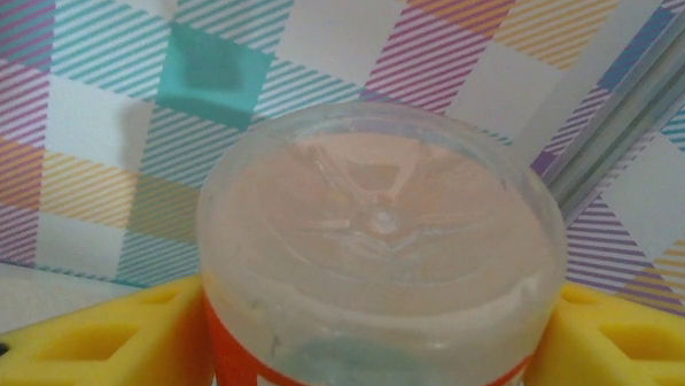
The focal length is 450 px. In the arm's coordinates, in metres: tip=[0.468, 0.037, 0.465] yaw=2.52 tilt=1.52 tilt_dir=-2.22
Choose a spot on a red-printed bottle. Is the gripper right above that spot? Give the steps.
Red-printed bottle: at (383, 251)
Spot straight below the gripper: (369, 299)
Offset right in the image ≈ -0.008 m (as if seen from straight overhead; perspective puts the point's pixel right of the landing spot)
Offset up in the image ≈ -0.012 m (as if seen from straight overhead; perspective puts the point's pixel above the landing spot)
Image right, in the arm's axes = (cos(yaw), sin(yaw)) = (cos(2.52), sin(2.52)) = (-0.813, 0.582)
Image up, in the arm's axes = (-sin(yaw), cos(yaw)) = (-0.582, -0.813)
Move = offset right * image right + offset up * image up = -0.008 * (-0.813, 0.582) + (-0.012) * (-0.582, -0.813) = (0.013, 0.005) m
Goal = tip + move = (0.468, 0.037) + (0.013, 0.005) = (0.481, 0.042) m
Distance to move = sqrt(0.013^2 + 0.005^2) = 0.014 m
Lined up (within 0.02 m)? 0.014 < 0.02, so yes
